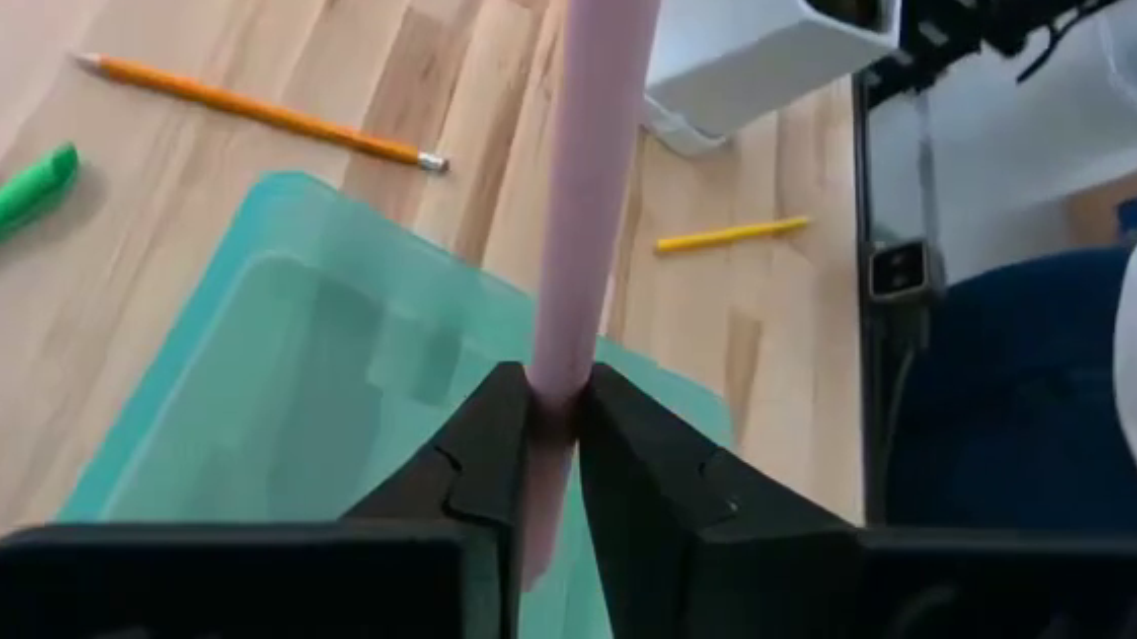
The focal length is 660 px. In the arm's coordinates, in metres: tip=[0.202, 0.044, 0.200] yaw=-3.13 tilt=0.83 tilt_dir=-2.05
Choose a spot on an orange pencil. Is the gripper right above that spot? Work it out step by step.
Orange pencil: pixel (126, 72)
Spot straight below the gripper: (307, 480)
Error right in the image ~ -0.104 m
Error up in the image ~ 0.181 m
Image right, in the arm's axes = (cos(yaw), sin(yaw)) = (cos(-3.13), sin(-3.13)) = (-1.000, -0.012)
Image up, in the arm's axes = (-sin(yaw), cos(yaw)) = (0.012, -1.000)
Move = error right * image right + error up * image up = -0.104 * (-1.000, -0.012) + 0.181 * (0.012, -1.000) = (0.106, -0.180) m
Goal = tip + move = (0.202, 0.044) + (0.106, -0.180) = (0.308, -0.136) m
Distance to move = sqrt(0.106**2 + (-0.180)**2) = 0.209 m
Lined up (within 0.02 m)? 0.209 >= 0.02, so no
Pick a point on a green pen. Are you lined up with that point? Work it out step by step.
Green pen: pixel (37, 187)
Spot straight below the gripper: (307, 480)
Error right in the image ~ -0.126 m
Error up in the image ~ 0.114 m
Image right, in the arm's axes = (cos(yaw), sin(yaw)) = (cos(-3.13), sin(-3.13)) = (-1.000, -0.012)
Image up, in the arm's axes = (-sin(yaw), cos(yaw)) = (0.012, -1.000)
Move = error right * image right + error up * image up = -0.126 * (-1.000, -0.012) + 0.114 * (0.012, -1.000) = (0.127, -0.112) m
Goal = tip + move = (0.202, 0.044) + (0.127, -0.112) = (0.329, -0.068) m
Distance to move = sqrt(0.127**2 + (-0.112)**2) = 0.169 m
Lined up (within 0.02 m)? 0.169 >= 0.02, so no
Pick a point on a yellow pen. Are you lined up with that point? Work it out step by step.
Yellow pen: pixel (726, 236)
Spot straight below the gripper: (307, 480)
Error right in the image ~ 0.274 m
Error up in the image ~ 0.174 m
Image right, in the arm's axes = (cos(yaw), sin(yaw)) = (cos(-3.13), sin(-3.13)) = (-1.000, -0.012)
Image up, in the arm's axes = (-sin(yaw), cos(yaw)) = (0.012, -1.000)
Move = error right * image right + error up * image up = 0.274 * (-1.000, -0.012) + 0.174 * (0.012, -1.000) = (-0.272, -0.177) m
Goal = tip + move = (0.202, 0.044) + (-0.272, -0.177) = (-0.070, -0.133) m
Distance to move = sqrt((-0.272)**2 + (-0.177)**2) = 0.325 m
Lined up (within 0.02 m)? 0.325 >= 0.02, so no
